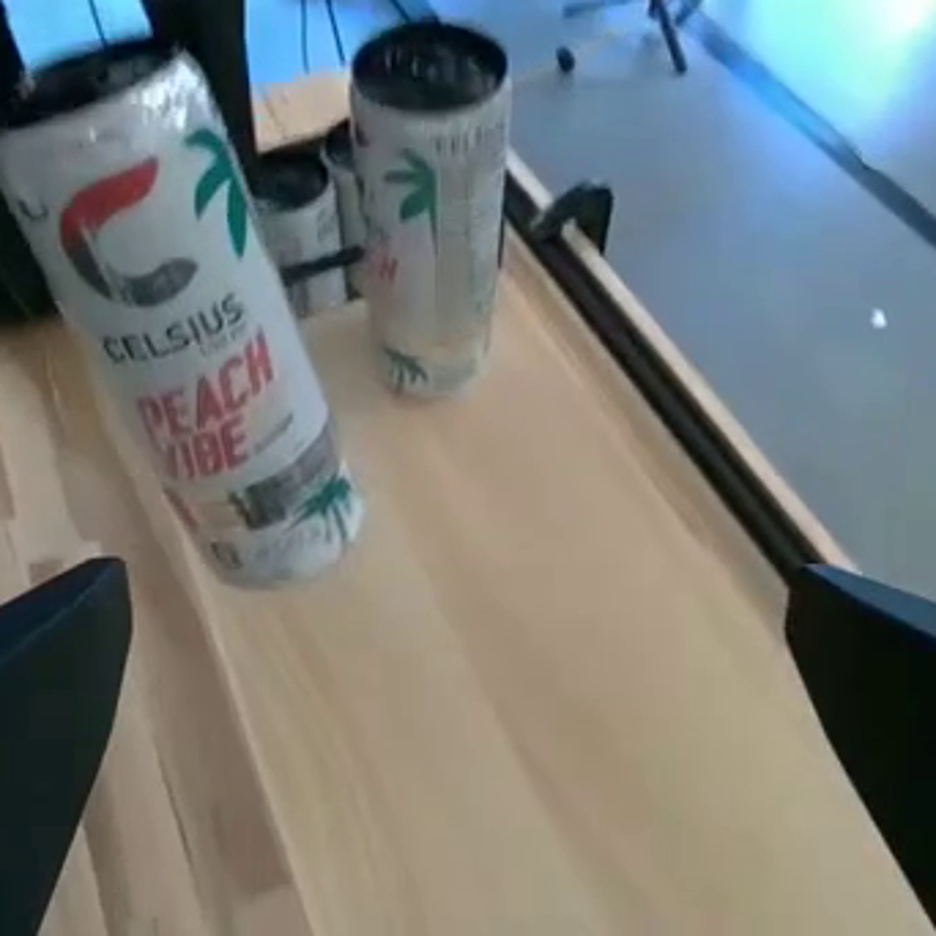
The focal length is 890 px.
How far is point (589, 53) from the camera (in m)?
2.308
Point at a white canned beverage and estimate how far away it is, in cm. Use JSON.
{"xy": [116, 165], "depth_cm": 19.5}
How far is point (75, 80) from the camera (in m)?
0.205
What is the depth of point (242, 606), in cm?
36.0
